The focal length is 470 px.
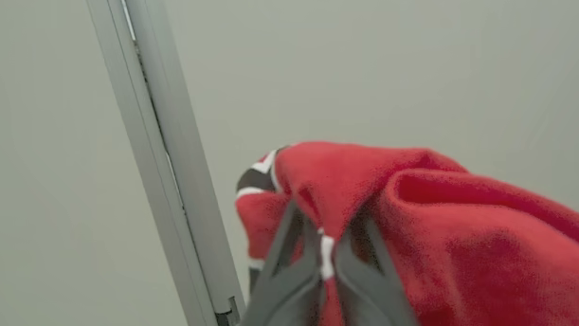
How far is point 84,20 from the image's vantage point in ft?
1.500

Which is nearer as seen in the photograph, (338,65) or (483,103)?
(338,65)

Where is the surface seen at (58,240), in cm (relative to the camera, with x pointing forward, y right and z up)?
(45.5, -21.5, -7.4)

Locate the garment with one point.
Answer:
(510, 302)

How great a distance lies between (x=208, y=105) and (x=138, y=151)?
0.085 meters

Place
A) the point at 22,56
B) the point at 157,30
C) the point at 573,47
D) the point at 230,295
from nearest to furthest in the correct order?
the point at 22,56 → the point at 157,30 → the point at 230,295 → the point at 573,47

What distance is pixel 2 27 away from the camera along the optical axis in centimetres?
42.9

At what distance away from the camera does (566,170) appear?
78.8 centimetres

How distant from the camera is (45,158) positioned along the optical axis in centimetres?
44.8

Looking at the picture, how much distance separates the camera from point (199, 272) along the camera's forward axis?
51.7cm

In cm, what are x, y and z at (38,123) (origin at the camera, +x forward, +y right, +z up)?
(44.4, -22.6, 3.5)

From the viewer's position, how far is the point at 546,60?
2.446 ft

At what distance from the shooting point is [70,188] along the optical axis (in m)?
0.457

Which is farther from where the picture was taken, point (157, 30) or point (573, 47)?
point (573, 47)

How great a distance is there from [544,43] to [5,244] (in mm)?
792

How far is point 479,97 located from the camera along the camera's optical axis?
0.683 metres

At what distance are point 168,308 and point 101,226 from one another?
0.111 meters

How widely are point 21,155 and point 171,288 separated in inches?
7.57
